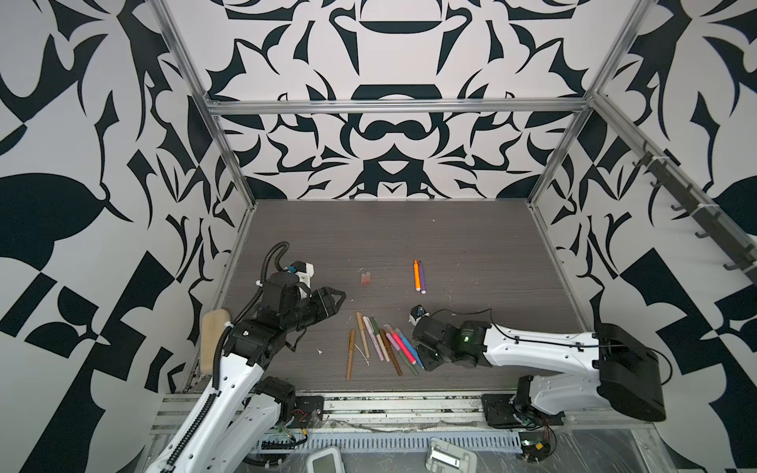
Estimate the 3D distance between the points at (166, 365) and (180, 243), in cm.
32.9
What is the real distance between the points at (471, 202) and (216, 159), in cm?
98.4
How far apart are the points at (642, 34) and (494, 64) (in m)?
0.359
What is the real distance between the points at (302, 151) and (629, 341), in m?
1.037
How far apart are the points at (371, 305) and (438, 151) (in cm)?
60.7
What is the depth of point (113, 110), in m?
0.634
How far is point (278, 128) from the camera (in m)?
1.025
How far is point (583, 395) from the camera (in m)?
0.519
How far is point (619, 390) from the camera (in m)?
0.416
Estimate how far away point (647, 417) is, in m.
0.438
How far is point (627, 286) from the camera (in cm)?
80.2
